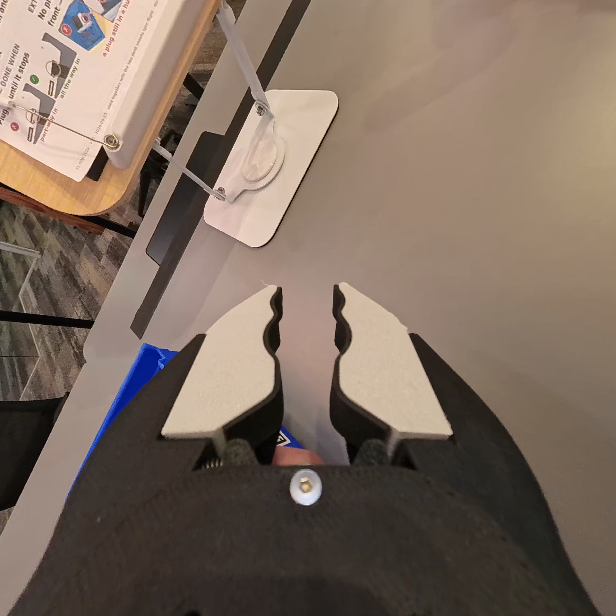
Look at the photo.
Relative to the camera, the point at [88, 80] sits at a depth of 21.3 centimeters.
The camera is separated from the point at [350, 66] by 33.3 centimeters.
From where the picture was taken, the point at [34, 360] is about 254.2 centimeters away.
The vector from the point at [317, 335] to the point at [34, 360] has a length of 354.8 centimeters.
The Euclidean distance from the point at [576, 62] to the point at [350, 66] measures 23.2 centimeters.
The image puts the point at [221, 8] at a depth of 24.3 centimeters.
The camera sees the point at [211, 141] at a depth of 46.1 centimeters.
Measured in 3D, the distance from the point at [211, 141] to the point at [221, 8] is 23.7 centimeters.
